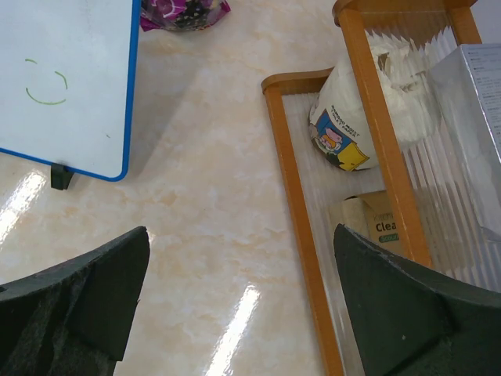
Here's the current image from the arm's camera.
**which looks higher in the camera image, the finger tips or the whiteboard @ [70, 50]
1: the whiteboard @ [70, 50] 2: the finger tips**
1

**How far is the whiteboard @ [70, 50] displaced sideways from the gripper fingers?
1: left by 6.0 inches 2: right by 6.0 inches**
1

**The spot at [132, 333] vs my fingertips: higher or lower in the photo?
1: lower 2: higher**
1

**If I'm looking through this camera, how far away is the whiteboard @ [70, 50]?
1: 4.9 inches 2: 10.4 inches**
2

